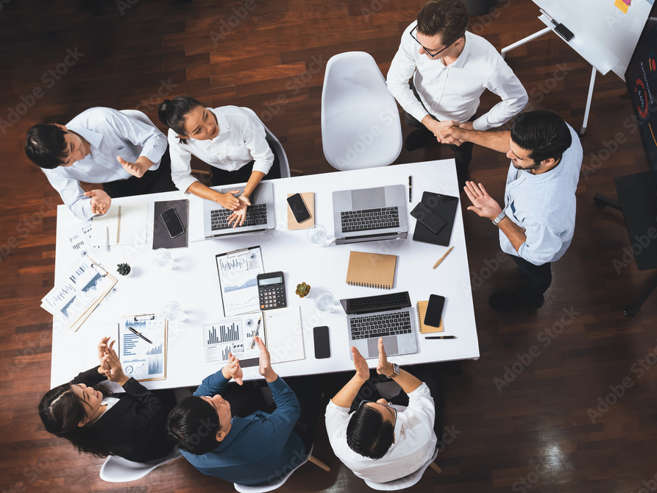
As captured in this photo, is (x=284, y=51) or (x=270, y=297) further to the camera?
(x=284, y=51)

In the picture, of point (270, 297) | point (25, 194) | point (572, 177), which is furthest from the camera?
point (25, 194)

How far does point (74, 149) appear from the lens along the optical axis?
270 cm

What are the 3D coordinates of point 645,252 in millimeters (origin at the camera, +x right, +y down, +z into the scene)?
(1859, 32, 2760)

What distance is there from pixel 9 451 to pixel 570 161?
13.5 feet

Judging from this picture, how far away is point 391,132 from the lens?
10.4 ft

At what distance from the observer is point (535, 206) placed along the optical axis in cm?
222

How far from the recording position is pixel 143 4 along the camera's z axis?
422 centimetres

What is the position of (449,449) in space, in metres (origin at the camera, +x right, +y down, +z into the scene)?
(0.81, 1.35, 3.14)

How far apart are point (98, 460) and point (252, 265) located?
1964 millimetres

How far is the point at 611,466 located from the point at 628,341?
2.66 ft

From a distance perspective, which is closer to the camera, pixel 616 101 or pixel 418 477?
pixel 418 477

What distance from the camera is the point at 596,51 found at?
9.54 feet

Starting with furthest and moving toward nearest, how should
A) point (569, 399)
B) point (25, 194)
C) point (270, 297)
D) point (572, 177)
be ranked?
point (25, 194)
point (569, 399)
point (270, 297)
point (572, 177)

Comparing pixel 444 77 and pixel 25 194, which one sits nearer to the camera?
pixel 444 77

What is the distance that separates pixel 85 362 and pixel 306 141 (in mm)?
2251

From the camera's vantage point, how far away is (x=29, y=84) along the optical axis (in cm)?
415

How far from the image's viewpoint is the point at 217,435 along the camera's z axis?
2.22 m

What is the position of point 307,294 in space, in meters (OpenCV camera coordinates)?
(-0.11, 0.27, 2.61)

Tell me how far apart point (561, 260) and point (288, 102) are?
8.02 ft

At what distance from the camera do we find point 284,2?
4.07m

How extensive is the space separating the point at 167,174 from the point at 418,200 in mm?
1743

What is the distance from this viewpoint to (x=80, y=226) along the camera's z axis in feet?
9.45
